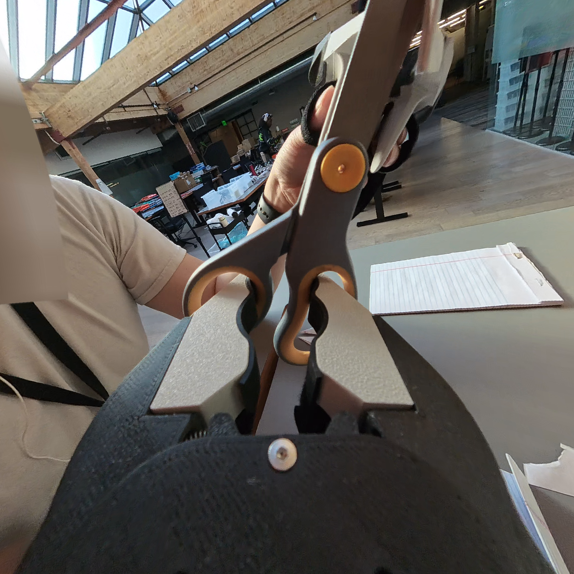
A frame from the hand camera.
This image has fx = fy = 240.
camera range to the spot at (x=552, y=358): 8.9 in
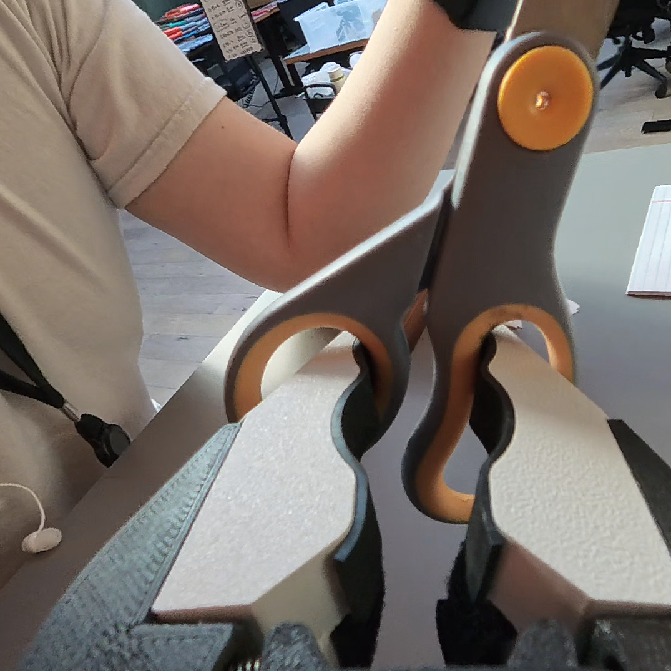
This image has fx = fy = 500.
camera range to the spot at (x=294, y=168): 14.0 in
